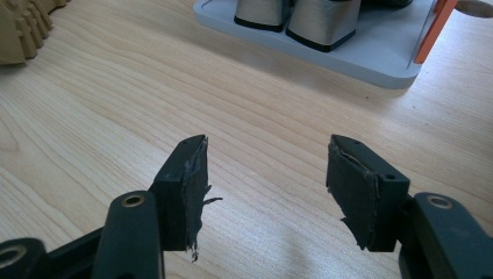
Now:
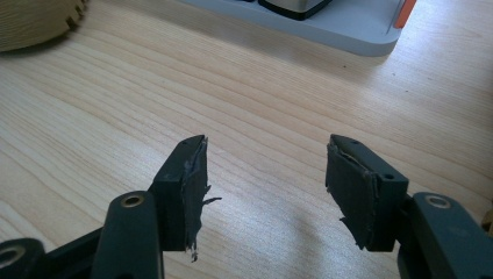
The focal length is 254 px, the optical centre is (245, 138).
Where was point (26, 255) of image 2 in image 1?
on the gripper
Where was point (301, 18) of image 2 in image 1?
[326, 50]
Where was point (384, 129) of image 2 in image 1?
[405, 160]
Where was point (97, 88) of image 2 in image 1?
[137, 108]
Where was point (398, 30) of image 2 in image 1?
[418, 65]
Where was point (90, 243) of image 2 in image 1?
on the gripper
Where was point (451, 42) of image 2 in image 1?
[469, 78]
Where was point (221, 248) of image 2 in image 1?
[254, 265]
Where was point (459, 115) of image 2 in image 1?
[479, 150]
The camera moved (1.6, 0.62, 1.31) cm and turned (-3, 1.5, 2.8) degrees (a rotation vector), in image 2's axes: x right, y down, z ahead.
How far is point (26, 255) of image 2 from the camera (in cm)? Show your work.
In image 1: it moves with the camera, so can't triangulate
Depth ≈ 5.1 cm
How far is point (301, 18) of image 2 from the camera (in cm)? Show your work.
In image 1: (326, 50)
Lens distortion: small
Corrected for the turn = (326, 50) rotated by (3, -1.5, -2.8) degrees = (316, 32)
Disparity in x = 316 - 301 = 15 px
Pixels from centre = 316 - 245 = 71 px
Depth = (focal length × move right - pixels from centre × move ahead) / disparity = (254 × 1.6 - 71 × 1.31) / 15 = (406.4 - 93.01) / 15 = 313.39 / 15 = 20.9 cm
